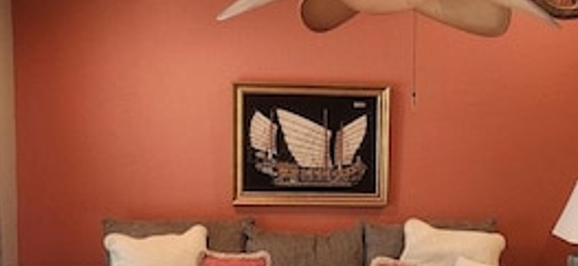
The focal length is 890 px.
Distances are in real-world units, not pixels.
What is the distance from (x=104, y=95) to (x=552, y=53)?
254 centimetres

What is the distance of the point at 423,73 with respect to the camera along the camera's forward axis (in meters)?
5.03

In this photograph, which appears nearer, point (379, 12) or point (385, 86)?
point (379, 12)

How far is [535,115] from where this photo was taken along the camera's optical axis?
5020 millimetres

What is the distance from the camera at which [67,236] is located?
5155 mm

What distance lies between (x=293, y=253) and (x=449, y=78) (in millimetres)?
1342

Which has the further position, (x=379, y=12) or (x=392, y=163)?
(x=392, y=163)

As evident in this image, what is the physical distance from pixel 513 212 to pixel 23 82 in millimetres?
2848

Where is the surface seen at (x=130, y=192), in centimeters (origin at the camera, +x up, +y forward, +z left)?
(-34, 514, 88)

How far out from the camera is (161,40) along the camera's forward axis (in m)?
5.07

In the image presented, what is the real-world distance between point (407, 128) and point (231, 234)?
1.16m

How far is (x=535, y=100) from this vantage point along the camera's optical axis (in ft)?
16.4

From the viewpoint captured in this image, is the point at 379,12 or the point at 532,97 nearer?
the point at 379,12

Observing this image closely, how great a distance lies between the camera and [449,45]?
16.5ft

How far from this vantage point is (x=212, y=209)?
5126 mm

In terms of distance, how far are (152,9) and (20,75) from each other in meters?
0.80

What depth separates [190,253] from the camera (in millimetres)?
4609

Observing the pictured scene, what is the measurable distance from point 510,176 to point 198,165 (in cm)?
179

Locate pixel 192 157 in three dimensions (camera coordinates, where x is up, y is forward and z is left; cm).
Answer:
(-14, 511, 54)

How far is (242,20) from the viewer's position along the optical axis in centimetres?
504

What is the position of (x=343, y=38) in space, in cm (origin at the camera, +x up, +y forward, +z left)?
(53, 505, -32)
